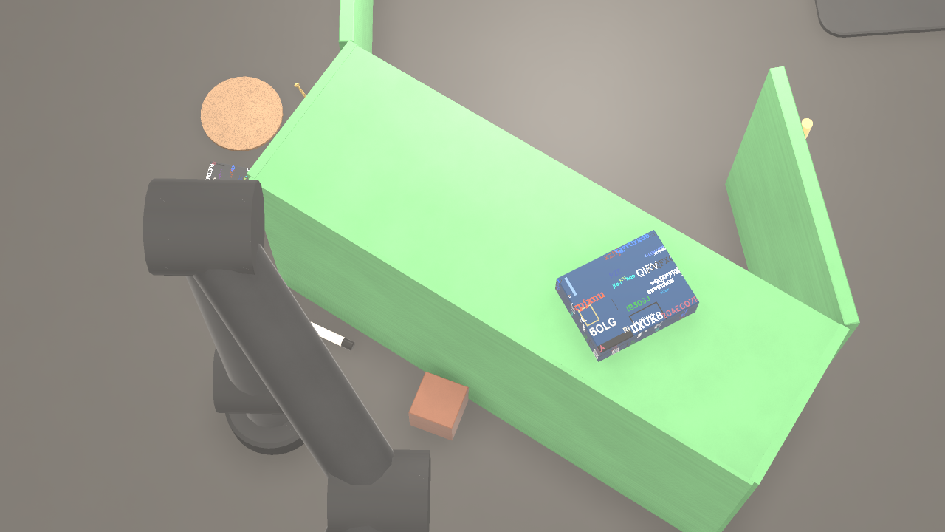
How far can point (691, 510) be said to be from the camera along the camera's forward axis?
4.709ft

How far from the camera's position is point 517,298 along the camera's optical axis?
4.348 ft

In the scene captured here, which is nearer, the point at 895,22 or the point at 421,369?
the point at 421,369

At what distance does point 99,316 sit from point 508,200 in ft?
1.644

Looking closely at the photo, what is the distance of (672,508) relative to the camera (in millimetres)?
1468

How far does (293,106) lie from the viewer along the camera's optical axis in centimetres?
168.9

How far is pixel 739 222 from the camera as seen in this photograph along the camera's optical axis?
5.313 feet

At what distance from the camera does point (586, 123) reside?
5.520 ft

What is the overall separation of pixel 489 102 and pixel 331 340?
0.328 metres

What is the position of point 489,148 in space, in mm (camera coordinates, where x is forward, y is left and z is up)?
(1378, -16, 107)

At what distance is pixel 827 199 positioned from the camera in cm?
165.0

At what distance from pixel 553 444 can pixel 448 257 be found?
28.2 cm

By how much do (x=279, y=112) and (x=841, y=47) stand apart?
2.099ft

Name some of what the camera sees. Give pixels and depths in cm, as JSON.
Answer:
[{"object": "box", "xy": [626, 295], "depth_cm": 129.9}]

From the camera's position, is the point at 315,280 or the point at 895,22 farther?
the point at 895,22

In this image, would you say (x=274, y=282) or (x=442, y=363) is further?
(x=442, y=363)

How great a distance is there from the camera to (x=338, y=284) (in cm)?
148.6

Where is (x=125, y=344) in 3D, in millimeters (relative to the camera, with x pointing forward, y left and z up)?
(1586, 364, -82)
